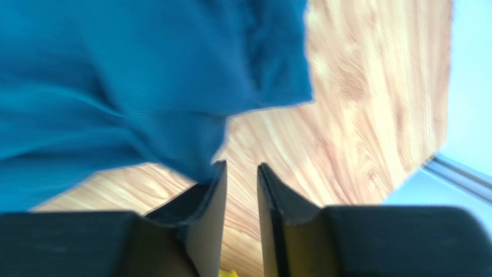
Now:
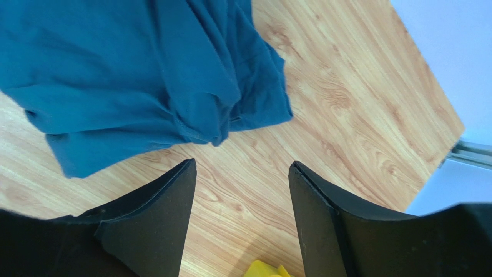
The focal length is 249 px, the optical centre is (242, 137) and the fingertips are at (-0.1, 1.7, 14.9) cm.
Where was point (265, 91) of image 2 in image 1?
[279, 57]
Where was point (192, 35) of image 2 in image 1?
out of view
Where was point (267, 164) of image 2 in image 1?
[245, 157]
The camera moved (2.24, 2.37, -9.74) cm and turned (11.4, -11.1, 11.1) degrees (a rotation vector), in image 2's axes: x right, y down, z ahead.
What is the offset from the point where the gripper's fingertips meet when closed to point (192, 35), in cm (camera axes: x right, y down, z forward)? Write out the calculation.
In image 1: out of view, so can't triangulate
Depth by eye ≈ 19.5 cm
Right of the camera = (x - centre x) × depth / focal length = (192 - 242) × 19.5 / 249 = -3.9 cm
Down from the camera = (y - centre y) × depth / focal length = (35 - 137) × 19.5 / 249 = -8.0 cm
Offset = (right, down, depth) - fingertips = (-3.9, -8.0, 19.5) - (-0.1, 1.7, 14.9) = (-3.8, -9.7, 4.6) cm
Between the fingers? no
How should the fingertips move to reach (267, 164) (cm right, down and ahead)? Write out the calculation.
In image 1: (245, 157)
Lens distortion: small
Without the rotation = (245, 157) rotated by (-11.4, 11.1, -11.1) degrees = (304, 203)
Parallax in y = 203 - 164 = 39 px
Pixels from centre = 203 - 137 = 66 px
Depth = (focal length × move down - pixels from centre × move ahead) / parallax = (249 × 2.37 - 66 × (-9.74)) / 39 = (590.13 - (-642.84)) / 39 = 1232.97 / 39 = 31.6 cm
Right of the camera = (x - centre x) × depth / focal length = (267 - 242) × 31.6 / 249 = 3.2 cm
Down from the camera = (y - centre y) × depth / focal length = (164 - 137) × 31.6 / 249 = 3.4 cm
Offset = (right, down, depth) - fingertips = (3.2, 3.4, 31.6) - (-0.1, 1.7, 14.9) = (3.3, 1.7, 16.7) cm
Between the fingers? no
